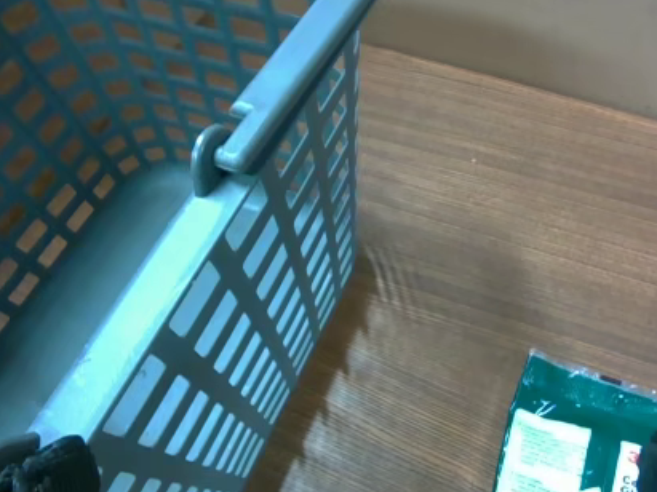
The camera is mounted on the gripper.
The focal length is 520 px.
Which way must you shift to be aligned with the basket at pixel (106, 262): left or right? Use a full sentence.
To line up with the basket at pixel (106, 262), the gripper must shift left.

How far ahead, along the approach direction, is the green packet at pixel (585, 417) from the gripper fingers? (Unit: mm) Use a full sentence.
The fingertips would come level with the green packet at pixel (585, 417) after a forward move of 210 mm.

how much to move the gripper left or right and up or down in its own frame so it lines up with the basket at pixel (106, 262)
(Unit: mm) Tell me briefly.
Shift 222 mm left and 105 mm down.

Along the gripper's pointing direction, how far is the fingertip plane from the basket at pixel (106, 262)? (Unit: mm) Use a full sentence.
The fingertips would come level with the basket at pixel (106, 262) after a forward move of 325 mm.

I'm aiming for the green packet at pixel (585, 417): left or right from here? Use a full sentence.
With respect to the fingers, the green packet at pixel (585, 417) is located on the right.

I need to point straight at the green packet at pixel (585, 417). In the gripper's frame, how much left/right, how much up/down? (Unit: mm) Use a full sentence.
It's 150 mm right and 171 mm down in the gripper's frame.

